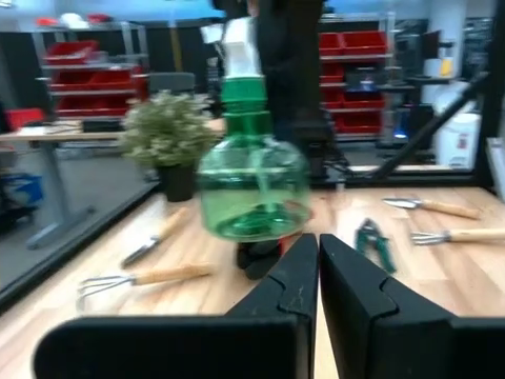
Q: Imagine the robot picked up the bottle and placed it at the bushy green plant. Would it have moved the object closer to the camera or farther from the camera?
A: Farther
Q: What horizontal direction, left or right, takes the bushy green plant to the bottle in this picture?
A: Right
Q: Is the bushy green plant thinner than 0.2 m in width? Return a boolean.
A: True
